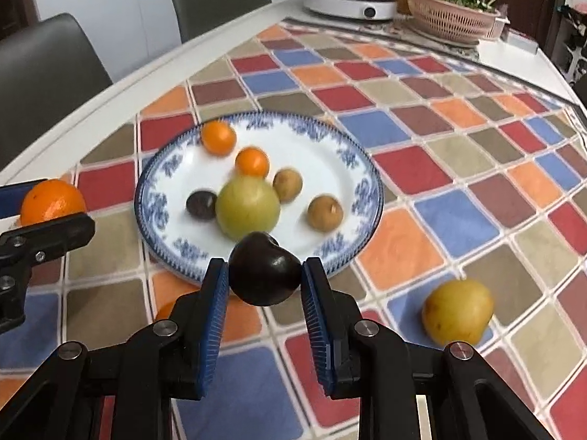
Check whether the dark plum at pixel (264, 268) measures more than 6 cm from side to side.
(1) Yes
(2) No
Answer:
2
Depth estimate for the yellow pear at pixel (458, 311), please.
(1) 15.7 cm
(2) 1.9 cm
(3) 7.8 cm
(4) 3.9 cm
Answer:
1
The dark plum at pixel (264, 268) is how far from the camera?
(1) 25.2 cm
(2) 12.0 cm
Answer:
2
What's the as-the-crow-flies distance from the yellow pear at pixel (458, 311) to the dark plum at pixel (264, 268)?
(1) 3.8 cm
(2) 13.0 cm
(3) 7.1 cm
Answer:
2
